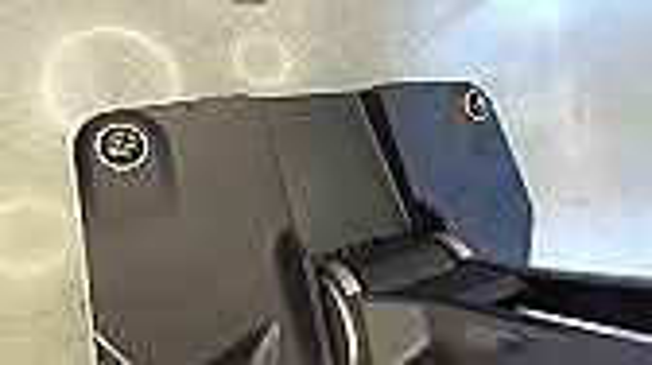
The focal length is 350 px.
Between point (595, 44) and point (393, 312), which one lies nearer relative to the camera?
point (393, 312)

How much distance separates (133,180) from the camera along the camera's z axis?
40.3 cm

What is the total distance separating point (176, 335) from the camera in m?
0.38

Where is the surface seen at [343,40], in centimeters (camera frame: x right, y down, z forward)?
(4.4, -35.8, 89.1)

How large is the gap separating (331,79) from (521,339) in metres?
0.75

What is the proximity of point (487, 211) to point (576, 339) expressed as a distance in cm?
38.0

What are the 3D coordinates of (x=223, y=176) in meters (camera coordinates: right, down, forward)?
(-0.128, -0.007, 0.437)

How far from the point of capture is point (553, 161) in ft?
3.67

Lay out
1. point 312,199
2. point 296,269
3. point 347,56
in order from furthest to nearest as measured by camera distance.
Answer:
point 347,56 > point 312,199 > point 296,269

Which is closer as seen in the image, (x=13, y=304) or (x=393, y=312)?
(x=393, y=312)

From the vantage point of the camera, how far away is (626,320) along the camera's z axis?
0.25m

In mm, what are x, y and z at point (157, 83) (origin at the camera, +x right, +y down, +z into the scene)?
(-346, -202, 721)

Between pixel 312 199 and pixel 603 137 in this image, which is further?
pixel 603 137

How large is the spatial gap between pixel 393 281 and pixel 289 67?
61.3 centimetres

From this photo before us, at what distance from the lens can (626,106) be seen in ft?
4.22

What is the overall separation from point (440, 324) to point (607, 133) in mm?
1327

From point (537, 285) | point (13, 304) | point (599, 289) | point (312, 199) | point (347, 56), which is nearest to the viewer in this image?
point (599, 289)

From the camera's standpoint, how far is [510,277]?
33.2 centimetres

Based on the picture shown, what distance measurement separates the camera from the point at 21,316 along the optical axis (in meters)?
0.60

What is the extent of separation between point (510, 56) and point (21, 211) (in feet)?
4.24

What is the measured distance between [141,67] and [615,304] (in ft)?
2.65

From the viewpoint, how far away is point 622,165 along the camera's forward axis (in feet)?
4.06

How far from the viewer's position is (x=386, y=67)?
93.3cm
